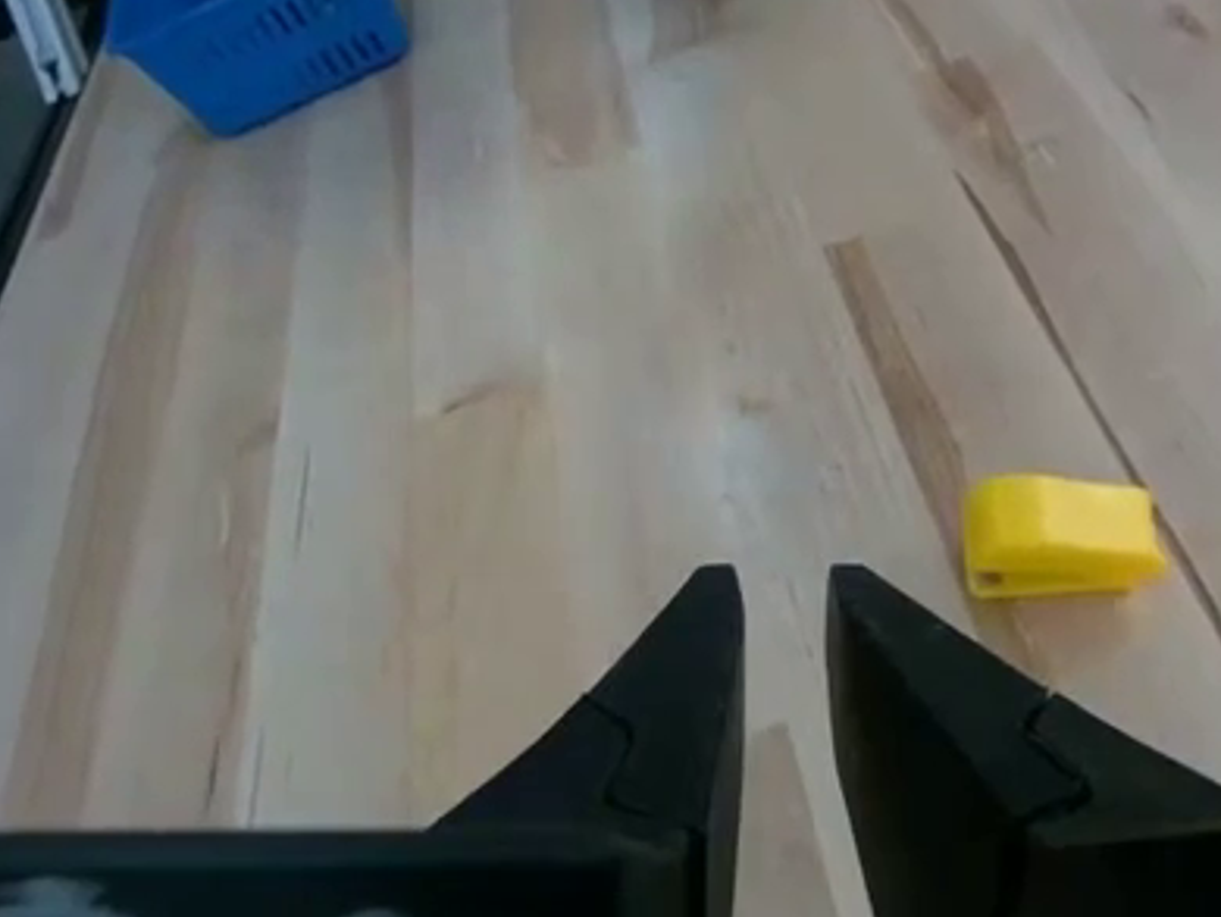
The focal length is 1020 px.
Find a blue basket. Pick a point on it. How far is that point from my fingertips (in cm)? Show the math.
Where the fingertips would meet: at (808, 623), depth ≈ 10.9 cm
Blue basket: at (252, 48), depth ≈ 40.7 cm
Forward = object depth - fingertip depth = 40.7 - 10.9 = 29.8 cm
Right of the fingertips ≈ -19.5 cm
Down from the fingertips ≈ -18.0 cm
Straight-line distance = √(forward² + right² + down²) = √(29.8² + (-19.5)² + (-18.0)²) = 39.9 cm
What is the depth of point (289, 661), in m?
0.26
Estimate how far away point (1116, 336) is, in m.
0.25
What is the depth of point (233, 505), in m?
0.30
